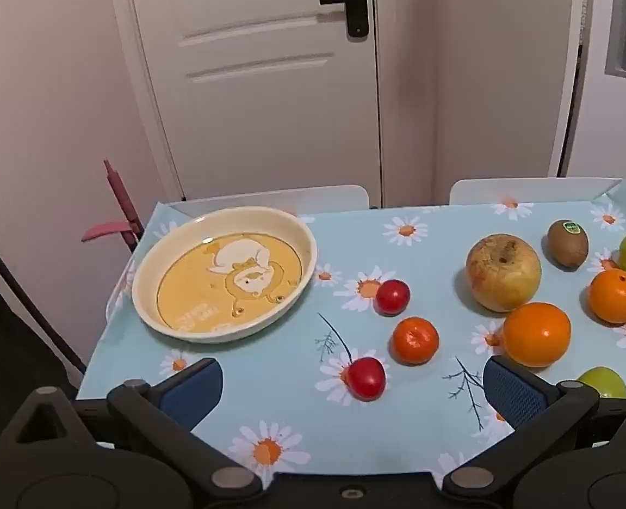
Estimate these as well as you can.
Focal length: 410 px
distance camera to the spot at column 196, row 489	60 mm.
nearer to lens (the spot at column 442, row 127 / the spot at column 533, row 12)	The spot at column 533, row 12.
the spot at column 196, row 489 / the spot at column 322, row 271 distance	373 mm.
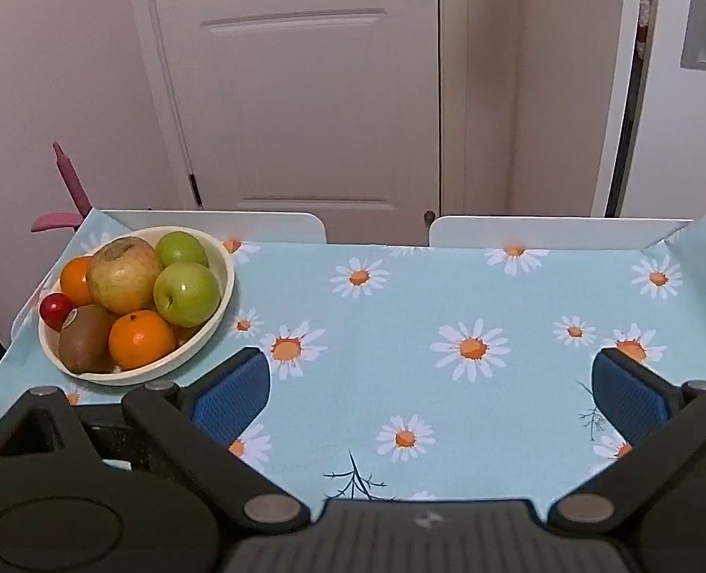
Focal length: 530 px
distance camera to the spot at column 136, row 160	1376 mm.
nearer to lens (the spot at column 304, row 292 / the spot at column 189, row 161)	The spot at column 304, row 292.
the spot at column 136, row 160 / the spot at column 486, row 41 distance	985 mm.
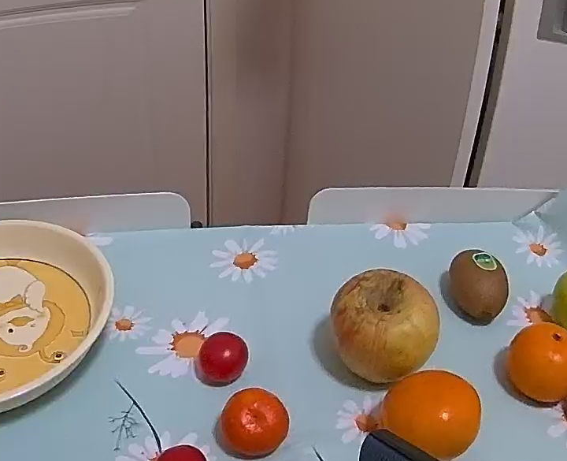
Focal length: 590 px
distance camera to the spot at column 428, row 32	639 mm.
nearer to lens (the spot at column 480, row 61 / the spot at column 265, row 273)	The spot at column 265, row 273.
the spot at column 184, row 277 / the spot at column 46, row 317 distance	112 mm.
